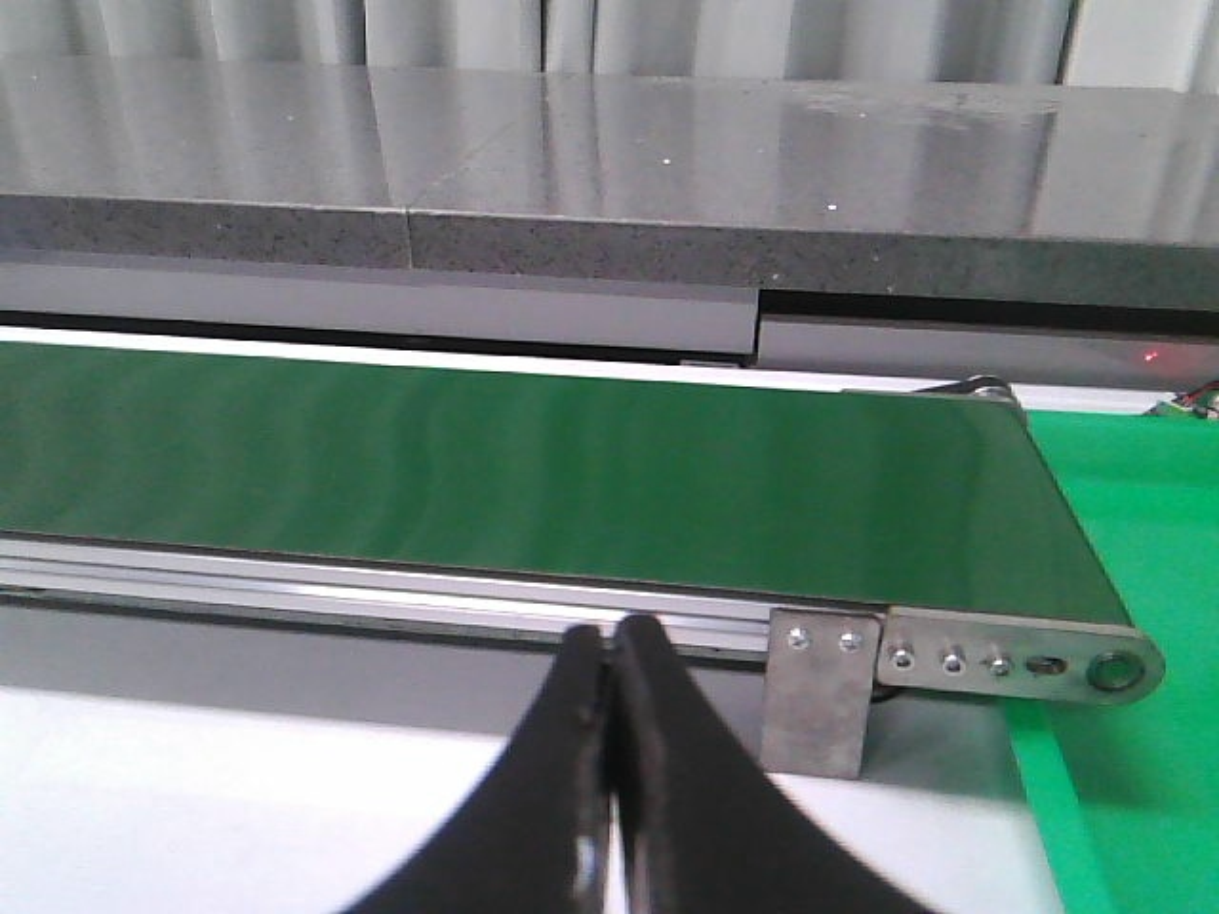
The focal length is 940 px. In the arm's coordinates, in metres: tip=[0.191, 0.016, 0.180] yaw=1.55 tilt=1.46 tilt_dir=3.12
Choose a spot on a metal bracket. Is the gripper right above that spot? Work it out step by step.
Metal bracket: at (823, 652)
Where the gripper would land: below the image
Gap right in the image: about 0.069 m
Gap up in the image: about 0.147 m
Image right, in the arm's axes = (cos(yaw), sin(yaw)) = (cos(1.55), sin(1.55)) = (0.021, 1.000)
Image up, in the arm's axes = (-sin(yaw), cos(yaw)) = (-1.000, 0.021)
Move = gap right * image right + gap up * image up = 0.069 * (0.021, 1.000) + 0.147 * (-1.000, 0.021) = (-0.146, 0.072) m
Target = tip + move = (0.191, 0.016) + (-0.146, 0.072) = (0.045, 0.088) m
Distance to move = sqrt((-0.146)^2 + 0.072^2) = 0.163 m
Lined up (within 0.02 m)? 0.163 >= 0.02, so no
